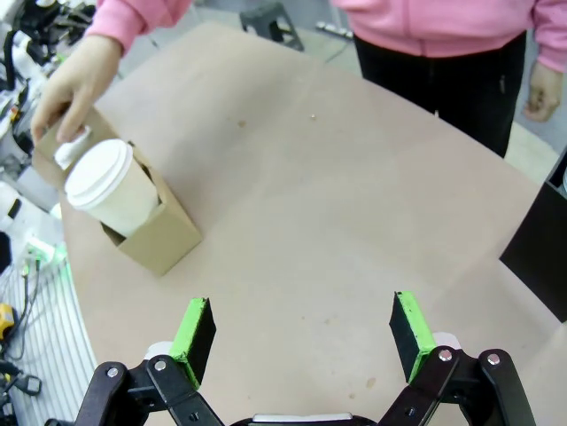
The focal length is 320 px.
Tell me the distance from the viewpoint to pixel <144, 178>. Answer in inches.
Answer:
around 13.6 inches
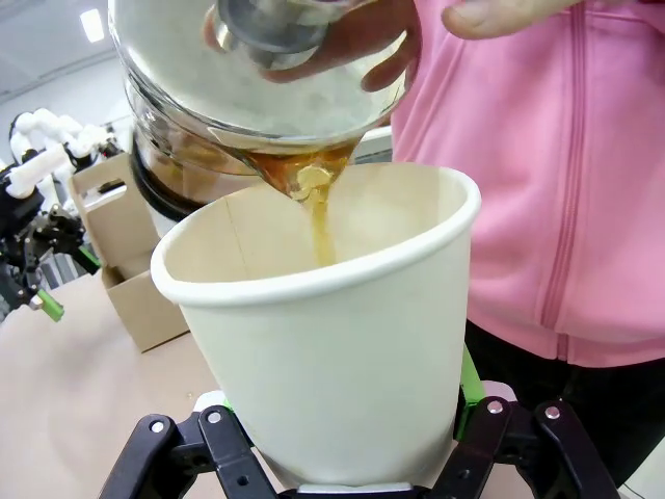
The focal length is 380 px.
Tell me the distance from the viewpoint to pixel <22, 227>. Answer in inches.
Answer:
around 12.4 inches
